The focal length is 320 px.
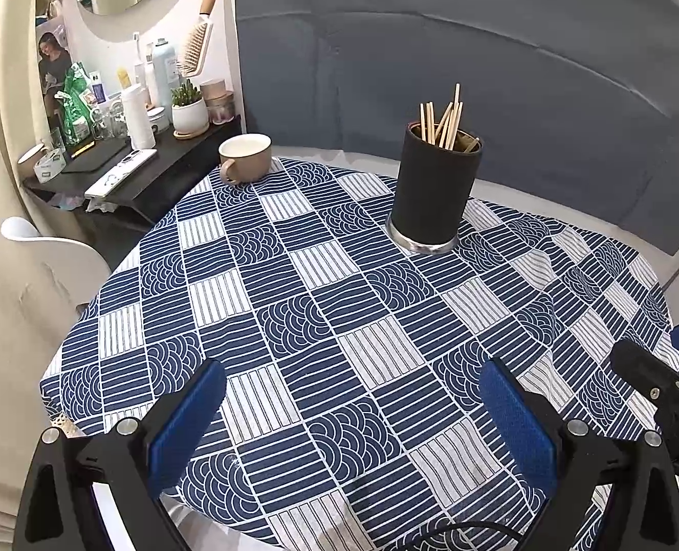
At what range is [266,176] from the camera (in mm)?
578

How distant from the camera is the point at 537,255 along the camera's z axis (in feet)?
1.486

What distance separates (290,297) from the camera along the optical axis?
0.390 meters

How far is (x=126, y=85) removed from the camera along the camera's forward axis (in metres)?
0.567

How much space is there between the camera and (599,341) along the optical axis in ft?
1.122

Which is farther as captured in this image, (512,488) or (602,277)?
(602,277)

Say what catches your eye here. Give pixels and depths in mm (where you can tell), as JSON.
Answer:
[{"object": "dark side table", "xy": [147, 179], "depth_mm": 467}, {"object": "beige mug", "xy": [245, 157], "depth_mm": 505}, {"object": "grey backdrop", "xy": [505, 67], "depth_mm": 406}, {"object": "small potted plant", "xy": [188, 109], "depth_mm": 524}, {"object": "black cylindrical holder", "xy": [435, 185], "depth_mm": 374}, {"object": "black cable", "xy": [473, 525]}]

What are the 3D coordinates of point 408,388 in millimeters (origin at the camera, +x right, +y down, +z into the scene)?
(72, 120, 313)

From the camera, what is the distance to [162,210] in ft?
1.655

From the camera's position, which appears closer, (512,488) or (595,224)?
(512,488)

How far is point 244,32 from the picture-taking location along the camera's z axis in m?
0.489

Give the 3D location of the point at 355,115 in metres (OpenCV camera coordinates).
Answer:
(0.031, -0.322, 0.575)

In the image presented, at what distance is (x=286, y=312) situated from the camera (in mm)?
375

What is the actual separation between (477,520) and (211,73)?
0.898m

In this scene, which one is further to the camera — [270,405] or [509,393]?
[270,405]

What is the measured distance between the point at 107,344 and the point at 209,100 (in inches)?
20.80

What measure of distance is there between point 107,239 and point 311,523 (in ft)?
2.526

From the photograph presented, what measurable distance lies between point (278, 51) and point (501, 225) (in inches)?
21.71
